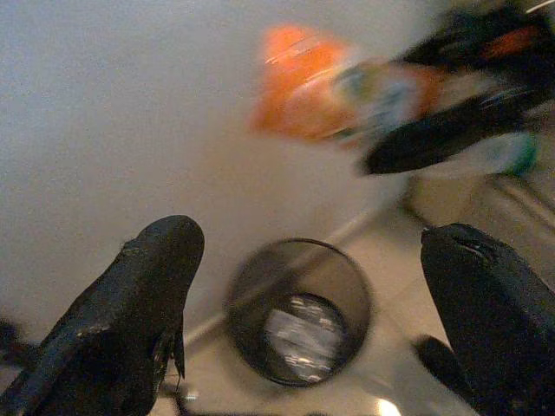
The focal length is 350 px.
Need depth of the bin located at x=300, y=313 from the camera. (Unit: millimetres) The depth is 779 mm.
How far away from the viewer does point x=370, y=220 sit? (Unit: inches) Depth: 35.4 in.
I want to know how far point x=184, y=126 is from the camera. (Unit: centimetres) Approximately 37.2 cm.
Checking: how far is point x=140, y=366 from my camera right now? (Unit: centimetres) The depth is 6.8 cm.
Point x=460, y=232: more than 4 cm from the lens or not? yes
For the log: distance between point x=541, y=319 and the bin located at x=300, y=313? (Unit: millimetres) Just about 747 mm.
